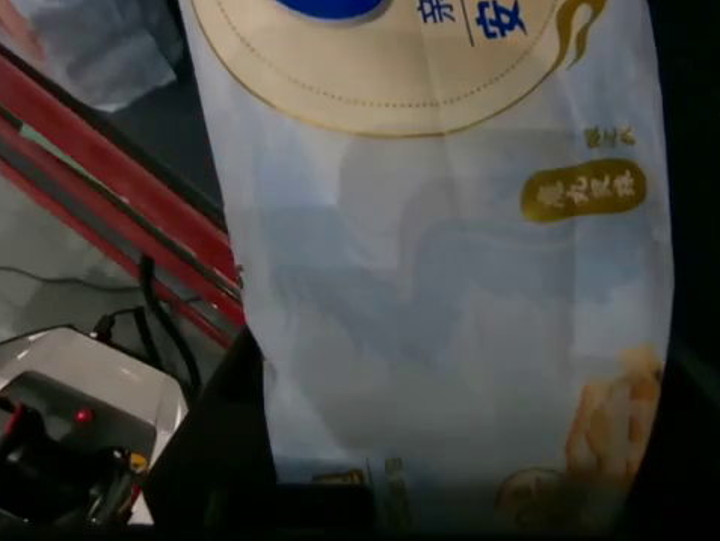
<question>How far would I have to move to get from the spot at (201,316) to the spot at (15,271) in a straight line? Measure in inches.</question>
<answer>18 inches</answer>
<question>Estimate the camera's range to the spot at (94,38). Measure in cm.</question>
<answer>27 centimetres</answer>
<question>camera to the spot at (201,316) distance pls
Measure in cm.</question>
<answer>111 centimetres</answer>
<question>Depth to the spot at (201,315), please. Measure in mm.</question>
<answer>1112 millimetres</answer>
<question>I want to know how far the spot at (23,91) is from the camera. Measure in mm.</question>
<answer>341 millimetres</answer>
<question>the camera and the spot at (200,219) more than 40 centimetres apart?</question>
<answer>no</answer>
